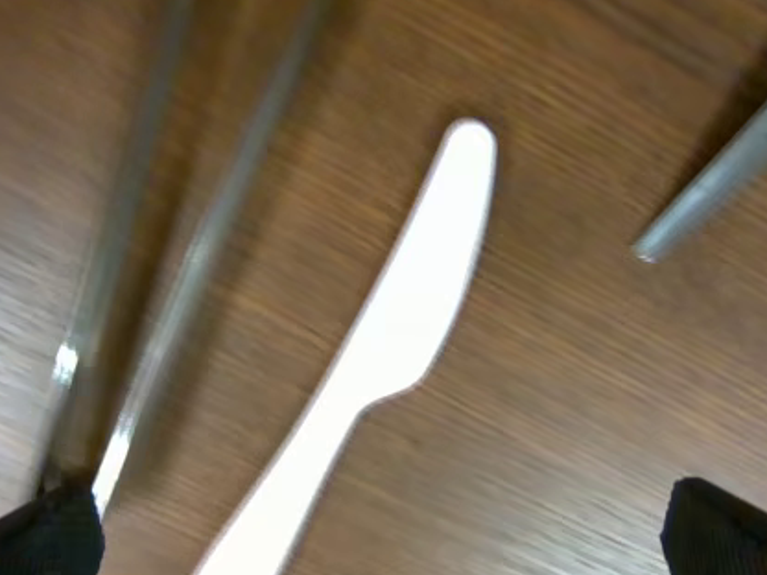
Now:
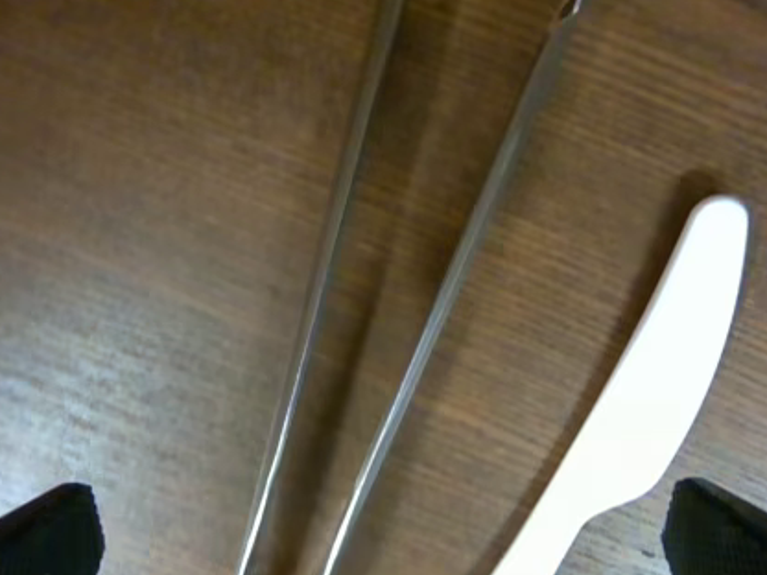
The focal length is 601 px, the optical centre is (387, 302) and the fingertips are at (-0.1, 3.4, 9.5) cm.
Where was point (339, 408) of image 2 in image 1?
[146, 295]
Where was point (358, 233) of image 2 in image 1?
[168, 131]
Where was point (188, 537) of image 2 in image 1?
[11, 414]
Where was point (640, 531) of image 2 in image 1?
[410, 422]
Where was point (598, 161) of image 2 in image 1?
[378, 83]
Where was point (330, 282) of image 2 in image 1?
[139, 175]
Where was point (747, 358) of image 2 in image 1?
[498, 269]
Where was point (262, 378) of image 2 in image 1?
[78, 263]
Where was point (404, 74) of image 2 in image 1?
out of view
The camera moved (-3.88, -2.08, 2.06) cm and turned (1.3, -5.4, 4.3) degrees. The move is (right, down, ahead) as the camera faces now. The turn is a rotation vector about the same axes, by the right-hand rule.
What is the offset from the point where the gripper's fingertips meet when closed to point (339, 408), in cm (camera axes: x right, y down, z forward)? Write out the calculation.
Same point in image 1: (146, 295)
Lens distortion: small
With the camera's turn undone = (146, 295) rotated by (-1.3, 5.4, -4.3) degrees = (210, 324)
Disparity in x = 210 − 339 = -129 px
Pixels from centre = 210 − 387 = -177 px
Depth = (focal length × move right − pixels from centre × move ahead) ÷ disparity = (601 × (-3.88) − (-177) × 2.06) ÷ (-129) = (-2331.88 − (-364.62)) ÷ (-129) = -1967.26 ÷ (-129) = 15.3 cm
Right of the camera = (x − centre x) × depth ÷ focal length = (339 − 387) × 15.3 ÷ 601 = -1.2 cm
Down from the camera = (y − centre y) × depth ÷ focal length = (408 − 302) × 15.3 ÷ 601 = 2.7 cm
Offset = (right, down, depth) − fingertips = (-1.2, 2.7, 15.3) − (-0.1, 3.4, 9.5) = (-1.1, -0.7, 5.8) cm
Between the fingers? no
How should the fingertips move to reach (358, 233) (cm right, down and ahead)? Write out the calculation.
Same point in image 1: (168, 131)
Lens distortion: small
With the camera's turn undone = (168, 131) rotated by (-1.3, 5.4, -4.3) degrees = (220, 165)
Disparity in x = 220 − 358 = -138 px
Pixels from centre = 220 − 387 = -167 px
Depth = (focal length × move right − pixels from centre × move ahead) ÷ disparity = (601 × (-3.88) − (-167) × 2.06) ÷ (-138) = (-2331.88 − (-344.02)) ÷ (-138) = -1987.86 ÷ (-138) = 14.4 cm
Right of the camera = (x − centre x) × depth ÷ focal length = (358 − 387) × 14.4 ÷ 601 = -0.7 cm
Down from the camera = (y − centre y) × depth ÷ focal length = (233 − 302) × 14.4 ÷ 601 = -1.7 cm
Offset = (right, down, depth) − fingertips = (-0.7, -1.7, 14.4) − (-0.1, 3.4, 9.5) = (-0.6, -5.1, 4.9) cm
Between the fingers? no
